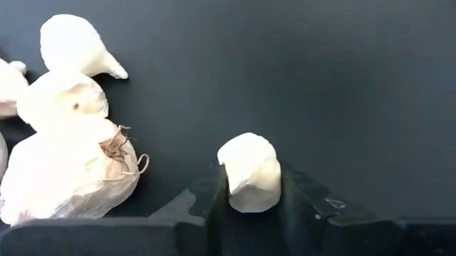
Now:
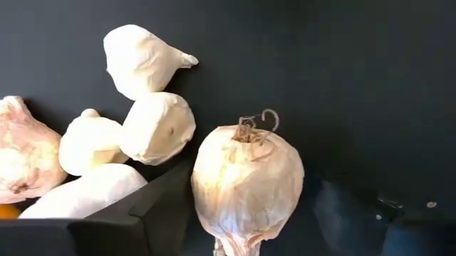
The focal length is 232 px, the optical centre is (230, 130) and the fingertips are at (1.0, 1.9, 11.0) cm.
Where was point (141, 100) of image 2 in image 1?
[55, 72]
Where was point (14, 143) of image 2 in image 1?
out of view
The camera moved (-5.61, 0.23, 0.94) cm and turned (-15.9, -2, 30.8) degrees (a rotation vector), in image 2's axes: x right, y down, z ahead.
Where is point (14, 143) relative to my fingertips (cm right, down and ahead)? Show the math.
In image 1: out of view, so can't triangulate
Depth ≈ 10.2 cm
Right of the camera = (x − centre x) × depth / focal length = (14 − 230) × 10.2 / 232 = -9.5 cm
Down from the camera = (y − centre y) × depth / focal length = (143 − 130) × 10.2 / 232 = 0.6 cm
From the fingertips = (right, down, depth) − fingertips = (-9.5, 0.6, 10.2) − (1.0, 1.9, 11.0) = (-10.5, -1.3, -0.8) cm
Between the fingers? no
